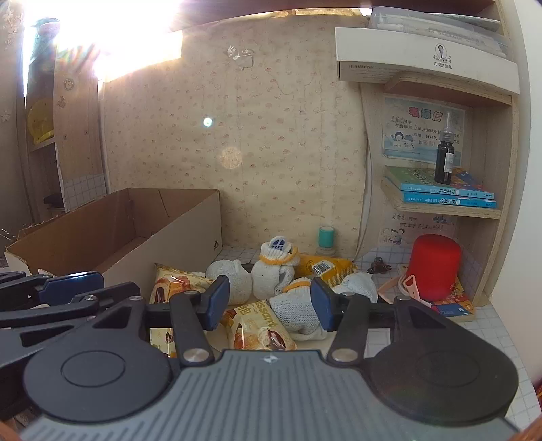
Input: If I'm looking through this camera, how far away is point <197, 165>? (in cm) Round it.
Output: 46cm.
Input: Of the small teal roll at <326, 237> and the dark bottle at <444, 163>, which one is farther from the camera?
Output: The small teal roll.
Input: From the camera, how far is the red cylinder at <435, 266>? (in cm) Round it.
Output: 28cm.
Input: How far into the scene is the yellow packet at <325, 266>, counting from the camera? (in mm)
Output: 323mm.
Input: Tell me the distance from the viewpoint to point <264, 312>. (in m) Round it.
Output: 0.26m.
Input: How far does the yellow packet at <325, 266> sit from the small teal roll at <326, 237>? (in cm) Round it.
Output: 11cm.
